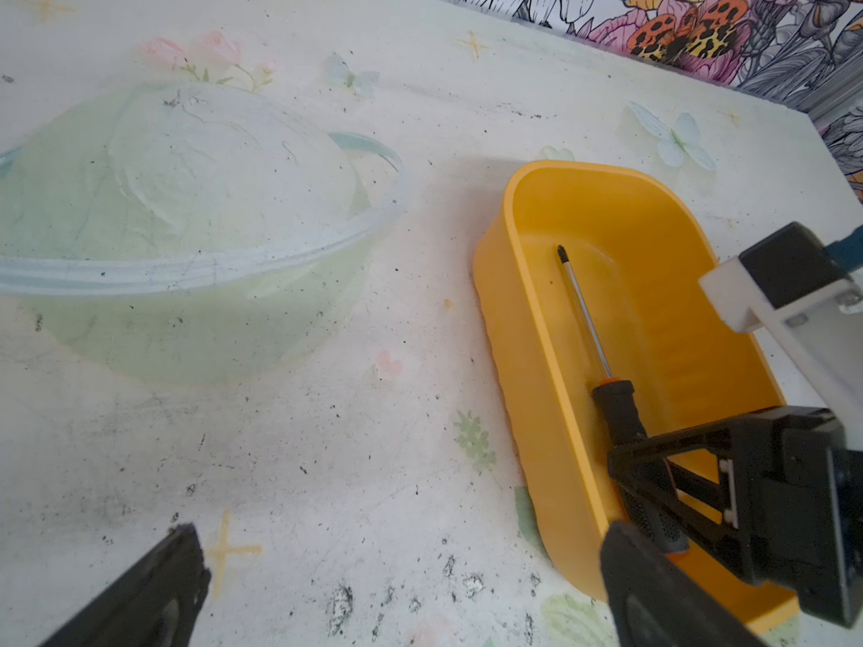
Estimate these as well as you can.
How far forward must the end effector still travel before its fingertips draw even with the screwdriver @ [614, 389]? 6.2 inches
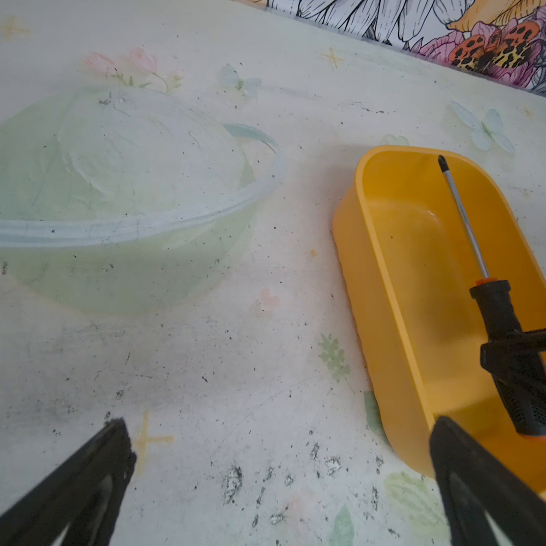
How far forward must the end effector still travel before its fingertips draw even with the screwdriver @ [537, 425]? 2.5 inches
